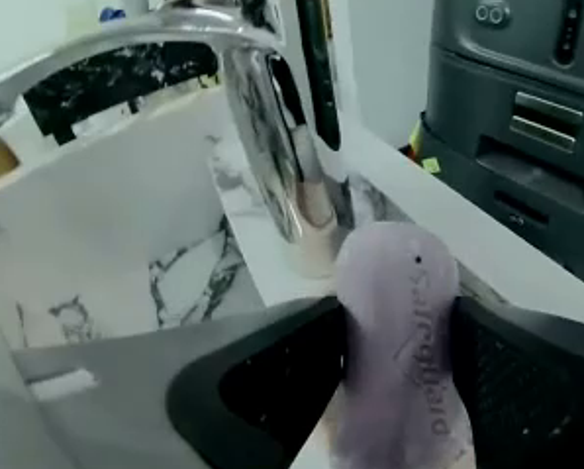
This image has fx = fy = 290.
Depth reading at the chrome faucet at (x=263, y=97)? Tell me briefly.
In camera coordinates, the chrome faucet at (x=263, y=97) has a depth of 10.2 centimeters.
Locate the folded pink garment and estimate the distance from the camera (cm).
I don't see the folded pink garment anywhere in the frame.
